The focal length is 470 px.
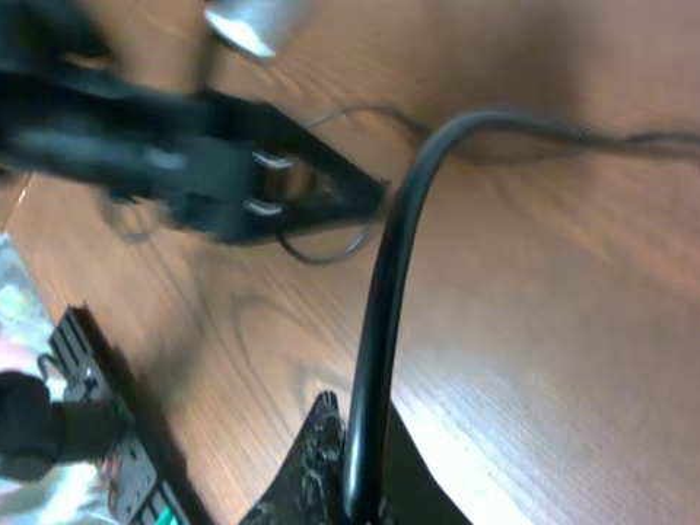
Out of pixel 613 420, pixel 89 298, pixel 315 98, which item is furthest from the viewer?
pixel 89 298

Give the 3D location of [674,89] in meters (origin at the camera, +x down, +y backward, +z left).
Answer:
(-0.118, -0.322, -0.221)

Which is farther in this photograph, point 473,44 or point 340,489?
point 473,44

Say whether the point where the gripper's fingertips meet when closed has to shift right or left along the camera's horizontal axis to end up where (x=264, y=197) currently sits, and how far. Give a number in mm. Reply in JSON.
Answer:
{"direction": "left", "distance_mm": 37}

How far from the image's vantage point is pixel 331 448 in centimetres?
7.0

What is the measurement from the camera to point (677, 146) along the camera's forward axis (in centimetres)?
31.3

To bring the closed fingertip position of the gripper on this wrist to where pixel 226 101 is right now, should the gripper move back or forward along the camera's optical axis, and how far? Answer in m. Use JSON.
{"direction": "forward", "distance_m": 0.115}

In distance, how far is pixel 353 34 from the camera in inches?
19.49

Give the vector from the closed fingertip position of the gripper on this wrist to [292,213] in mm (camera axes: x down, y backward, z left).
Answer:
(-58, -131, 26)

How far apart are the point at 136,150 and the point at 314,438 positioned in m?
0.19

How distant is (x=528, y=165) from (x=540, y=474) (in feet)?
0.72

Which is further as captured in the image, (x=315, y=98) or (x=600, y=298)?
(x=315, y=98)

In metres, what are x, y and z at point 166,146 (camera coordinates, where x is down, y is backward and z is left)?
(-0.054, -0.217, 0.085)

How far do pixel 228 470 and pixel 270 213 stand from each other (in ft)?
1.06

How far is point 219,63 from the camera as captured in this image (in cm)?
61.1

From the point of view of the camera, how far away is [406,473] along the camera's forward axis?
6.3cm

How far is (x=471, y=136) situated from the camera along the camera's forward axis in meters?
0.39

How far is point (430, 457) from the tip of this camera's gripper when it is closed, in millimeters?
281

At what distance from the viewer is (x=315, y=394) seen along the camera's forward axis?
16.22 inches

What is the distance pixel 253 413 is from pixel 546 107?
14.38 inches

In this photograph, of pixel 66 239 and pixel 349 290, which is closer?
pixel 349 290

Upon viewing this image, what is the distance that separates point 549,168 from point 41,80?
321 mm

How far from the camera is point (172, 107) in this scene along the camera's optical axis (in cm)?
22.3

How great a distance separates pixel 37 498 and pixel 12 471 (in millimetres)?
54

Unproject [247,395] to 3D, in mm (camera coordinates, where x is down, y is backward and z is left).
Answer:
(128, -451, 99)

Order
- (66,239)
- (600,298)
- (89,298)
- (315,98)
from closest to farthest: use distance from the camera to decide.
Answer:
(600,298) → (315,98) → (89,298) → (66,239)

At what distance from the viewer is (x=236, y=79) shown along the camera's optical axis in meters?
0.58
